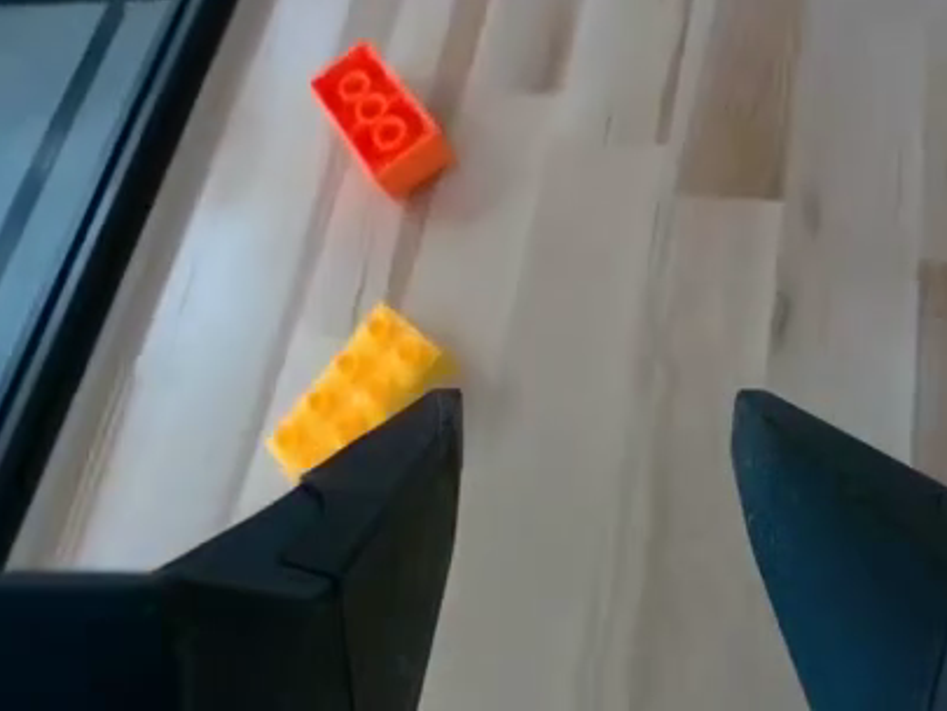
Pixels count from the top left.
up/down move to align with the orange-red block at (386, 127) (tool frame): 1.6 cm up
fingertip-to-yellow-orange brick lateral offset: 6.4 cm to the left
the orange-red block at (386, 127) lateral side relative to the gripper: Left
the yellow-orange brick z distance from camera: 26.1 cm
